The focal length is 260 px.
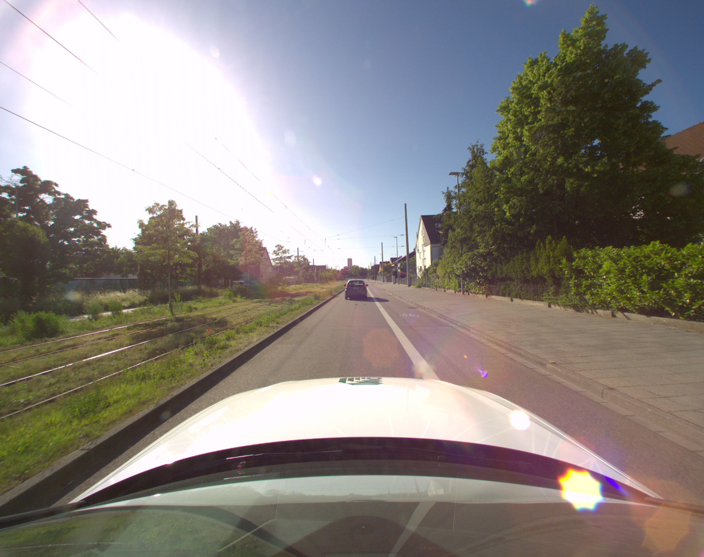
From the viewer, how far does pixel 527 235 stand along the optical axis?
12175 millimetres

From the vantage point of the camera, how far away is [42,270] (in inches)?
617

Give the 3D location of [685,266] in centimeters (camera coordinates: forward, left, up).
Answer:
(595, -742, 23)

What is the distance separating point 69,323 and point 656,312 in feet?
60.3

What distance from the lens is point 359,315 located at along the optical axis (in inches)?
427

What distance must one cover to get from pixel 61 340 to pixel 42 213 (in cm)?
2393

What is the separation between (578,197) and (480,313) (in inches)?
273

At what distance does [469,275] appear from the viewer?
16.2 metres

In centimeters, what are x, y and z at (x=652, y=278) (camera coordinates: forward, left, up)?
(666, -747, -4)

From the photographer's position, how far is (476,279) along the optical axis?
16310 millimetres

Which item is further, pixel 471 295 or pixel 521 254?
pixel 471 295

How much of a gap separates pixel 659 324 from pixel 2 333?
58.6 ft

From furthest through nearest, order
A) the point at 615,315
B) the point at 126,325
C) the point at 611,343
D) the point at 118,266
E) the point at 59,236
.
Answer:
the point at 118,266
the point at 59,236
the point at 126,325
the point at 615,315
the point at 611,343

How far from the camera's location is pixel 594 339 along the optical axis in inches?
213

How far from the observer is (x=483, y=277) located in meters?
15.2

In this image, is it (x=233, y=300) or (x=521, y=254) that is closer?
(x=521, y=254)

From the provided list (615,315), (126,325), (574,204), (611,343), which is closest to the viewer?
(611,343)

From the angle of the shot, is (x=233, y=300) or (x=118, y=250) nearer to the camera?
(x=233, y=300)

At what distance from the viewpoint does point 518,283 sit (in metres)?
12.5

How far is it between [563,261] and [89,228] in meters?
34.2

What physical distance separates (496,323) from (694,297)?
13.1 feet

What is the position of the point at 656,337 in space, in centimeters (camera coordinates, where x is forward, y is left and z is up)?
(533, -606, -120)

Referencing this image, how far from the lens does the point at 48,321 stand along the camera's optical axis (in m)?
8.46
